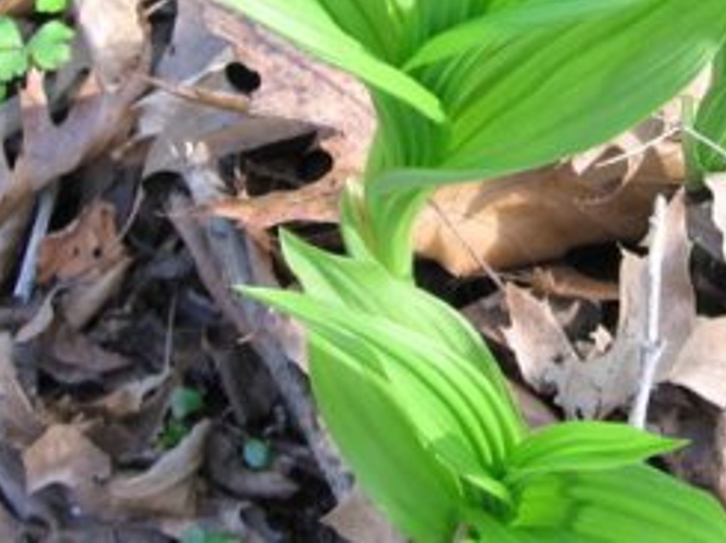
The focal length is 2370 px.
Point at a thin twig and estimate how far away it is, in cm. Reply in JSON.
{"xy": [653, 318], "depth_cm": 54.6}
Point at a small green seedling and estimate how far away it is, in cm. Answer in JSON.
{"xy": [7, 37], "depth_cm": 67.5}
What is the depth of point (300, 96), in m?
0.626
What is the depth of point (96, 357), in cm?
63.6
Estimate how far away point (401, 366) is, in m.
0.500
